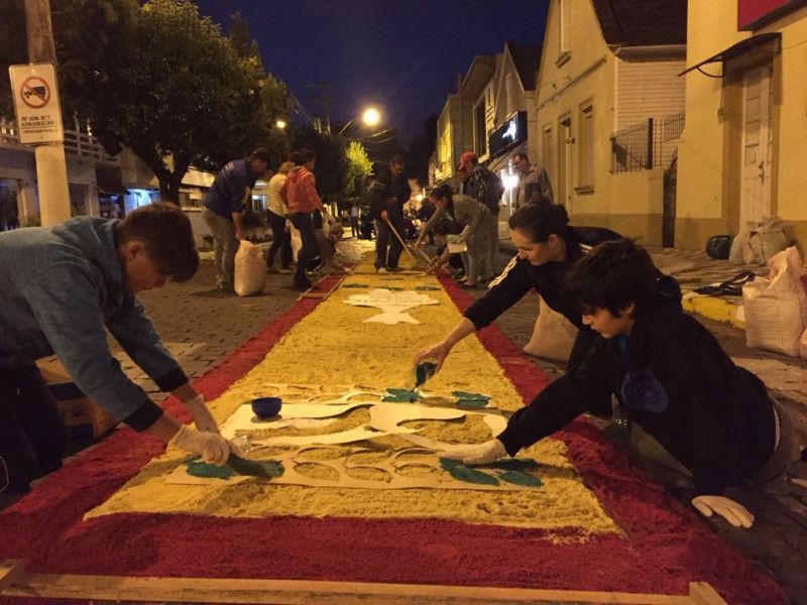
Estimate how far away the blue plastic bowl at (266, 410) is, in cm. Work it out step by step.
Endpoints: (251, 407), (282, 407)
Physical span ≈ 16.0 cm
Span in the image = 282 - 251 = 31 px
Focal length ≈ 720 px
Distance = focal length · physical span / span in the image = 720 · 16.0 / 31 = 371.6 cm
